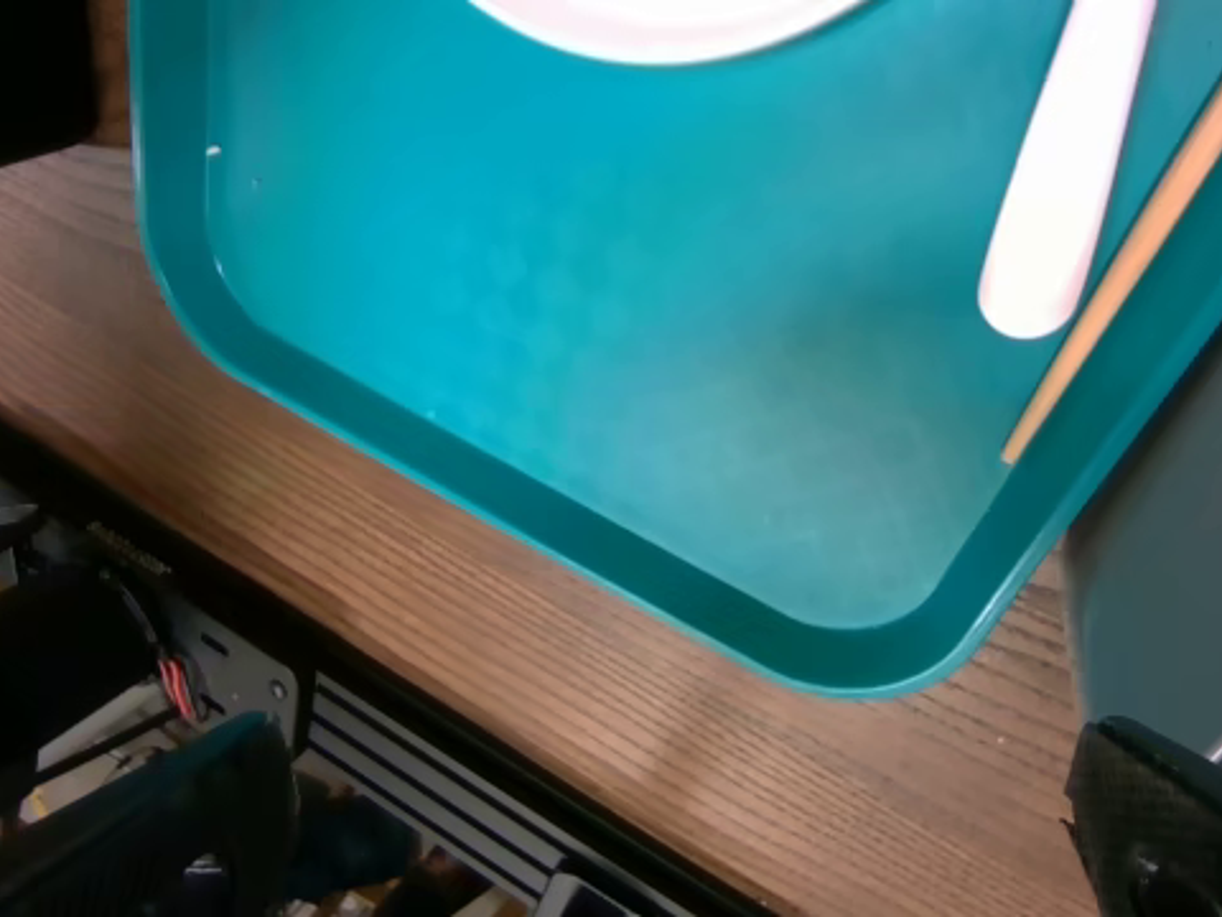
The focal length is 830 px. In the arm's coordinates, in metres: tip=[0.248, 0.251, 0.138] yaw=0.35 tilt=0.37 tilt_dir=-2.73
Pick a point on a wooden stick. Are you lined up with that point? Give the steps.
Wooden stick: pixel (1213, 136)
Where the gripper would land: (884, 367)
Offset right in the image ≈ 0.060 m
Offset up in the image ≈ 0.059 m
Image right, in the arm's axes = (cos(yaw), sin(yaw)) = (cos(0.35), sin(0.35)) = (0.939, 0.343)
Image up, in the arm's axes = (-sin(yaw), cos(yaw)) = (-0.343, 0.939)
Move = offset right × image right + offset up × image up = 0.060 × (0.939, 0.343) + 0.059 × (-0.343, 0.939) = (0.036, 0.076) m
Goal = tip + move = (0.248, 0.251) + (0.036, 0.076) = (0.284, 0.327) m
Length of the move = √(0.036² + 0.076²) = 0.084 m
Lined up (within 0.02 m)? 0.084 ≥ 0.02, so no
